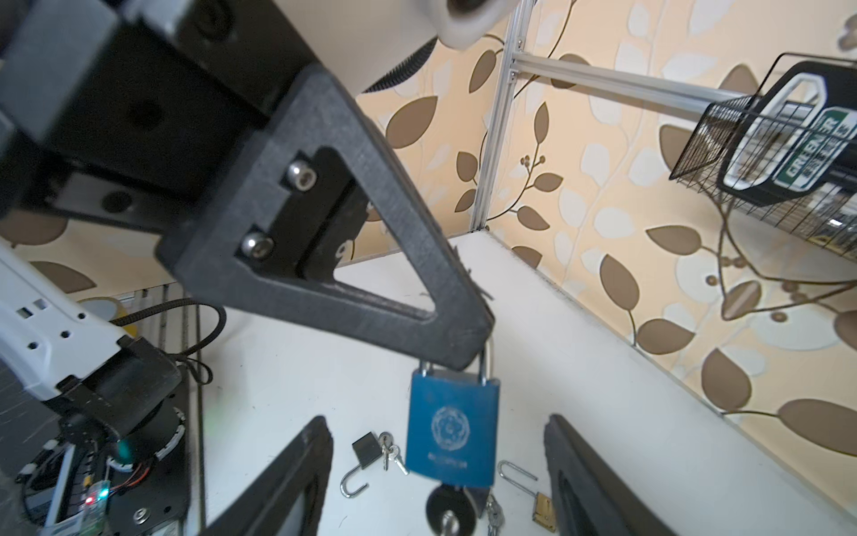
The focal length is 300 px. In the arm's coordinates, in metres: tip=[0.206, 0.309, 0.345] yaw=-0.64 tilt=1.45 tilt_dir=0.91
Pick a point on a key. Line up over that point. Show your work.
Key: pixel (448, 510)
Where the gripper would land: (436, 432)
Error right in the picture: about 0.004 m
Error up in the picture: about -0.018 m
Picture right, in the arm's axes = (cos(yaw), sin(yaw)) = (cos(-0.64), sin(-0.64)) = (0.802, -0.597)
Picture up, in the arm's axes = (-sin(yaw), cos(yaw)) = (0.597, 0.802)
Move = error right * picture right + error up * picture up = 0.004 * (0.802, -0.597) + (-0.018) * (0.597, 0.802) = (-0.008, -0.017) m
New position = tip + move = (0.206, 0.309) + (-0.008, -0.017) = (0.198, 0.292) m
Distance to move = sqrt((-0.008)^2 + (-0.017)^2) = 0.019 m
Lined up to begin with (within 0.02 m)? 0.019 < 0.02, so yes
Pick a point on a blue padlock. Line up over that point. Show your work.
Blue padlock: pixel (451, 431)
Where the gripper would land: (436, 432)
Error right in the picture: about 0.002 m
Error up in the picture: about -0.010 m
Picture right, in the arm's axes = (cos(yaw), sin(yaw)) = (cos(-0.64), sin(-0.64)) = (0.802, -0.597)
Picture up, in the arm's axes = (-sin(yaw), cos(yaw)) = (0.597, 0.802)
Move = error right * picture right + error up * picture up = 0.002 * (0.802, -0.597) + (-0.010) * (0.597, 0.802) = (-0.004, -0.009) m
New position = tip + move = (0.206, 0.309) + (-0.004, -0.009) = (0.202, 0.300) m
Distance to move = sqrt((-0.004)^2 + (-0.009)^2) = 0.010 m
Lined up to begin with (within 0.02 m)? 0.010 < 0.02, so yes
